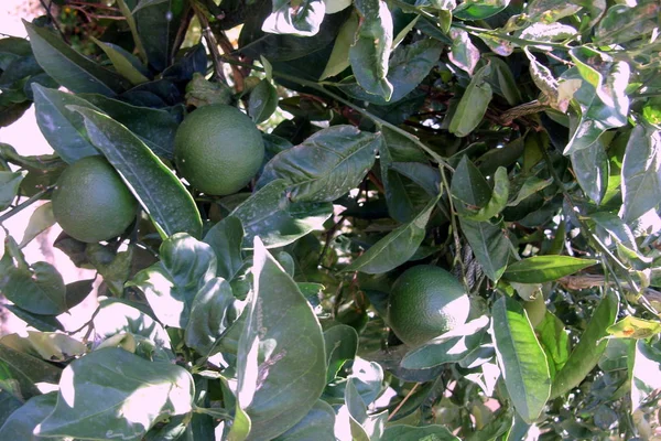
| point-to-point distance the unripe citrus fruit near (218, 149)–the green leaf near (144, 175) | 2.6 inches |
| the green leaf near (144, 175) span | 5.1 inches |
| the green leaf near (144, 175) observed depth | 26.6 inches |
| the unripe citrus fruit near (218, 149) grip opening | 2.7 inches |
